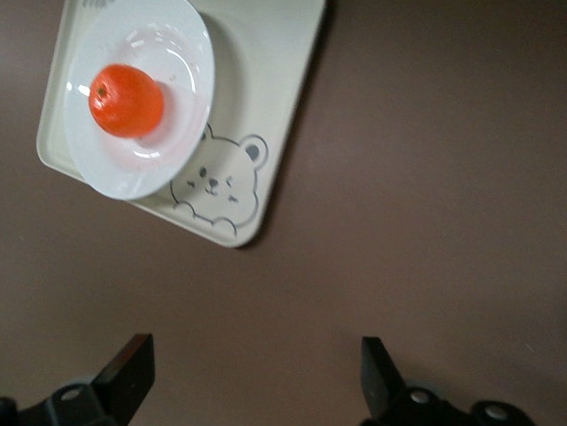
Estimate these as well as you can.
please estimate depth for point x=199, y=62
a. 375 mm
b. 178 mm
a
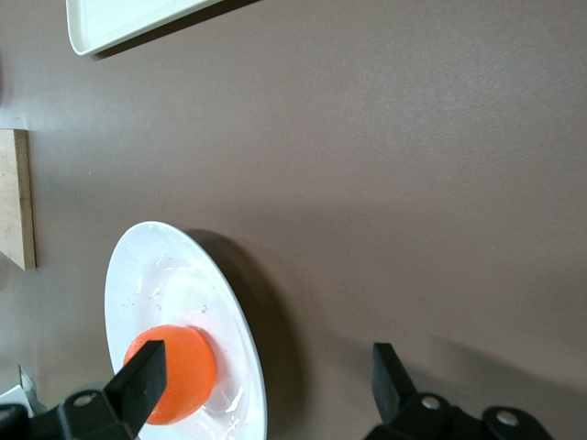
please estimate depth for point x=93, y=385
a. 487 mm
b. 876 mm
a
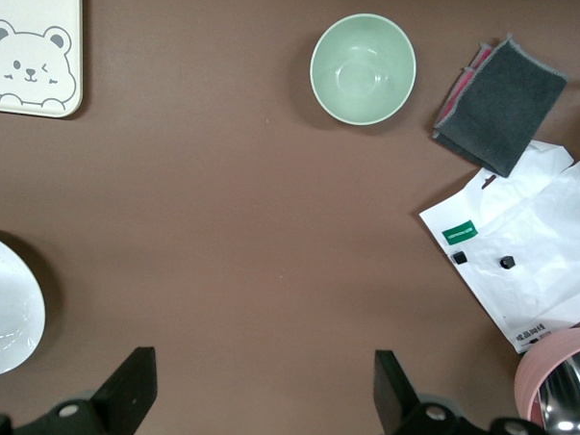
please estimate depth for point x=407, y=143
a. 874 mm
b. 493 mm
b
